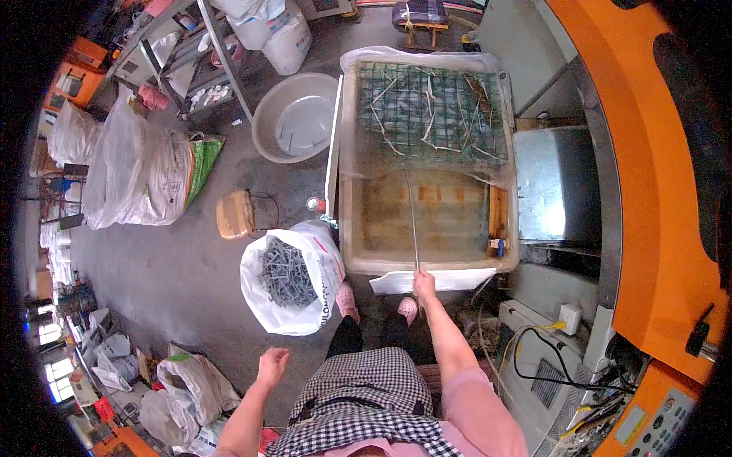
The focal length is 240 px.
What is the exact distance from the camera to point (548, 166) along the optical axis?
0.800 m

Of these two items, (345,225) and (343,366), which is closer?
(343,366)

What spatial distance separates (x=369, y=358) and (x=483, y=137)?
103.5cm

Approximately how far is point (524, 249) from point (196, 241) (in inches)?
78.74

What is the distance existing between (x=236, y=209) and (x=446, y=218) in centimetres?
101.9

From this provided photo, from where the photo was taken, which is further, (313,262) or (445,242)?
(445,242)

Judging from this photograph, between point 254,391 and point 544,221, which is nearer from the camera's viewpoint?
point 254,391

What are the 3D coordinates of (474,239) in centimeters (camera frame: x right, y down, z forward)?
(47.1, 1.6, 107.7)

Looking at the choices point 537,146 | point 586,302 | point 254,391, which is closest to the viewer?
point 254,391

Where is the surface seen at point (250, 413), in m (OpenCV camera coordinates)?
(-0.260, 0.366, 0.325)

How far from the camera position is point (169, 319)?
132.6cm

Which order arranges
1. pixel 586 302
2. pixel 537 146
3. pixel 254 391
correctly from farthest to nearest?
pixel 537 146 > pixel 586 302 > pixel 254 391

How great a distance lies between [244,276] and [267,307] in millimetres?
142

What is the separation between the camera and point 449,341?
44.7 centimetres

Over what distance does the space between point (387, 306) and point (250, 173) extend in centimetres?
110.2

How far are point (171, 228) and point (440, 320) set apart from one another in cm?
190.1

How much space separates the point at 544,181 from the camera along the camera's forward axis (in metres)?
0.822

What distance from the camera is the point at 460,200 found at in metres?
1.091

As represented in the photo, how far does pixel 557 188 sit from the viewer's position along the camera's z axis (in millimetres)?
772

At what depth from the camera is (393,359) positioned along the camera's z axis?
0.673 meters

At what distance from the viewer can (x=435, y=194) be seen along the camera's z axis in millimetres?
1115

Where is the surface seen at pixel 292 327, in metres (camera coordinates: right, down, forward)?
(-0.283, 0.304, 0.706)

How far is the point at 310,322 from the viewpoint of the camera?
2.338ft
